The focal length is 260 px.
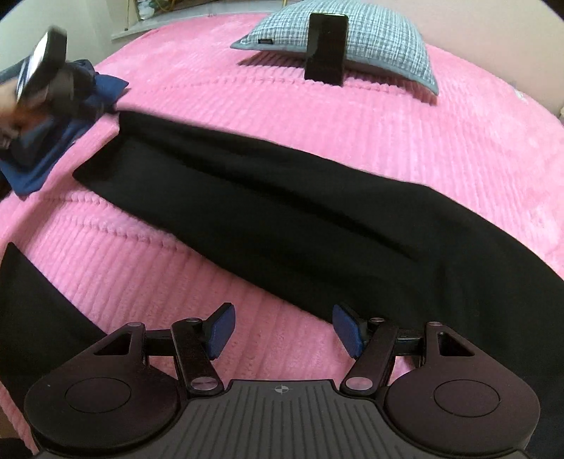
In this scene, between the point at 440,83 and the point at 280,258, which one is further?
the point at 440,83

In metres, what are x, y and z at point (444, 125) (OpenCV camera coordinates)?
(0.269, -0.190, 0.320)

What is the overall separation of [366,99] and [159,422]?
1.422 feet

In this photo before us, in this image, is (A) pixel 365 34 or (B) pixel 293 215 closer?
(B) pixel 293 215

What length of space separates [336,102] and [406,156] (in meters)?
0.13

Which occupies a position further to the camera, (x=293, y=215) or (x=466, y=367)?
(x=293, y=215)

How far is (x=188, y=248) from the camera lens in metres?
0.23

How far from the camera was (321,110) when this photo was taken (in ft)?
1.07

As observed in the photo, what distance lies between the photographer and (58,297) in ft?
0.68

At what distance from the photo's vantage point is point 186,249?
230mm

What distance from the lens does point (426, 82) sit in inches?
13.10

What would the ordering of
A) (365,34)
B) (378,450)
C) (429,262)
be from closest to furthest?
(378,450) → (429,262) → (365,34)

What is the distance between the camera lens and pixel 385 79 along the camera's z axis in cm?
37.9

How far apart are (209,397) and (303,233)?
0.594 feet

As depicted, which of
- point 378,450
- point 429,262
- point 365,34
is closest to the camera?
point 378,450

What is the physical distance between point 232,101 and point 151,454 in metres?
0.41

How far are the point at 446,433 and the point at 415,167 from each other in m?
0.30

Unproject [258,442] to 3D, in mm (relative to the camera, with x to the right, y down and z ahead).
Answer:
(-3, 38, 40)

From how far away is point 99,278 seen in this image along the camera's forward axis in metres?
0.22

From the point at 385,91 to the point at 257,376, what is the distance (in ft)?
1.47

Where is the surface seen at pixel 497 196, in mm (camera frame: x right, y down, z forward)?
(300, -65, 253)

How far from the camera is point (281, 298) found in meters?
0.20

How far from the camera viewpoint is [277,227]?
22.8 centimetres
